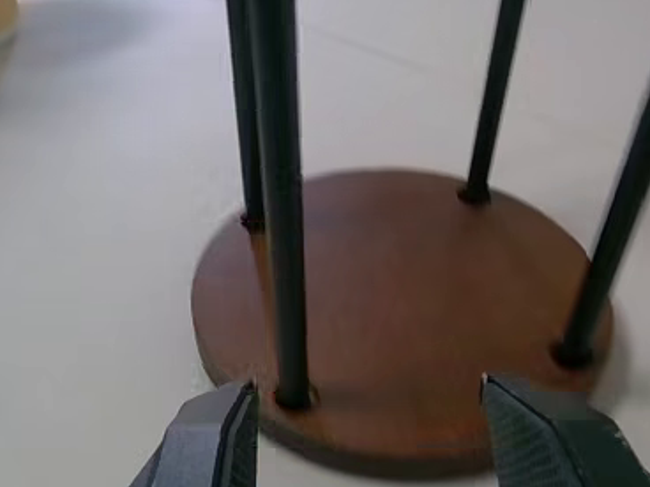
### Compute the depth of point (371, 221) in camera coordinates.
a: 20.3 cm
b: 41.4 cm
c: 10.0 cm
a: 20.3 cm

### depth check: point (181, 299) vs point (290, 346), which is farther
a: point (181, 299)
b: point (290, 346)
a: point (181, 299)

### At what distance from the camera does point (566, 417) appear?
a: 3.7 cm
b: 7.9 cm
b: 7.9 cm

